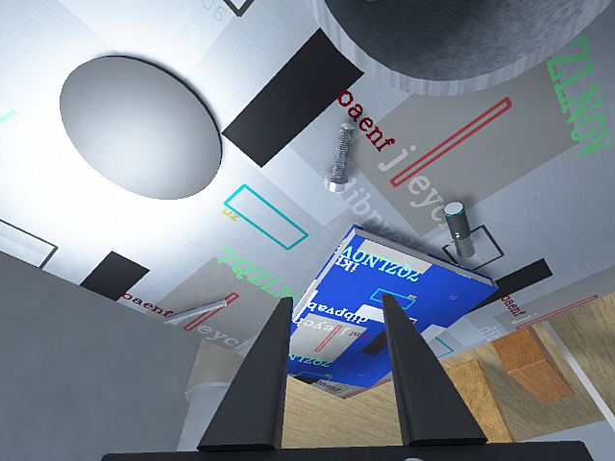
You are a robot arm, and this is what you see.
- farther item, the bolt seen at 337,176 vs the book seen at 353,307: the book
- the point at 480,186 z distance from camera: 8.0 in
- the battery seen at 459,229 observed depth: 8.3 in
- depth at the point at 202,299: 11.4 in
